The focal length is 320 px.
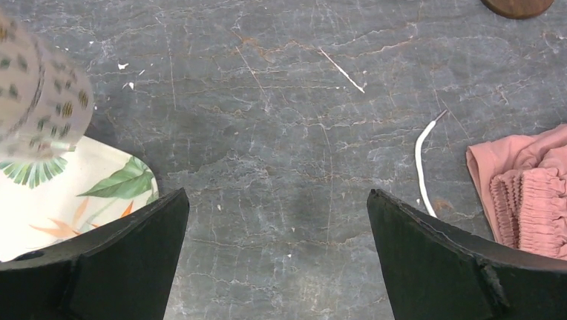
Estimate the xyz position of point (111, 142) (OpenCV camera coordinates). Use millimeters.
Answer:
(-171, -17, 316)

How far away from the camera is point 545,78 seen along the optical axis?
0.34m

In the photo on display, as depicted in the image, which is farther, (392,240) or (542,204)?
(542,204)

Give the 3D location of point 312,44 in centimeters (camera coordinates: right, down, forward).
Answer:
(3.1, -12.4, 34.5)

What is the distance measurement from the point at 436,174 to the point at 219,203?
21.3 centimetres

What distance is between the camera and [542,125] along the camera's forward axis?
0.33m

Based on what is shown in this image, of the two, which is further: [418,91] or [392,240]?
[418,91]

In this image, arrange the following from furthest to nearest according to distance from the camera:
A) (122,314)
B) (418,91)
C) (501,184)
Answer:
(418,91)
(501,184)
(122,314)

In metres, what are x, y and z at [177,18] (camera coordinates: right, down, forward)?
(-0.116, -0.155, 0.349)

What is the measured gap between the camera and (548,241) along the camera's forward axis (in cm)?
26.3

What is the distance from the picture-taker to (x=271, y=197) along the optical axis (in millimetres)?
307

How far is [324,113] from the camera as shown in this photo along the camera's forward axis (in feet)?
1.07

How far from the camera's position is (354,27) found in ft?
1.15

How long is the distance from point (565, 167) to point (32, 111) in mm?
414

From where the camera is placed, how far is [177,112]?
0.32 m

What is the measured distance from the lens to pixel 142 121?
12.66 inches

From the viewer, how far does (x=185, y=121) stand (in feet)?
1.06

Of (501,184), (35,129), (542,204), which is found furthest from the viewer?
(501,184)

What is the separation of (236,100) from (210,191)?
3.80 inches

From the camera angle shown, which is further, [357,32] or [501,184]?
[357,32]

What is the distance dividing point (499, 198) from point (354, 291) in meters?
0.16

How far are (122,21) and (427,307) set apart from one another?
0.39 m

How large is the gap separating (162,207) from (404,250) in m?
0.09
